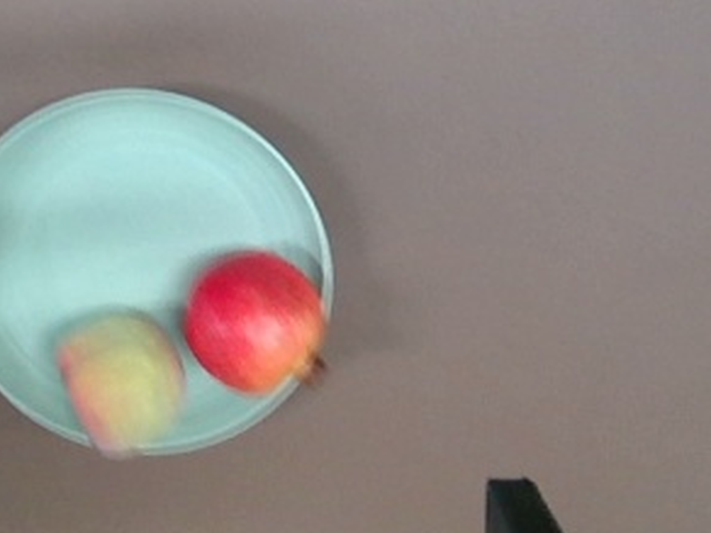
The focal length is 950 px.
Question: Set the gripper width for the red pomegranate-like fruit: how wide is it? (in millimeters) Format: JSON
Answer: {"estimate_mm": 78}

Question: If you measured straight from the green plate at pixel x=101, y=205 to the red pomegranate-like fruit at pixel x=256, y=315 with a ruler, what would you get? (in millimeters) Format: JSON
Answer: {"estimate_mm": 122}

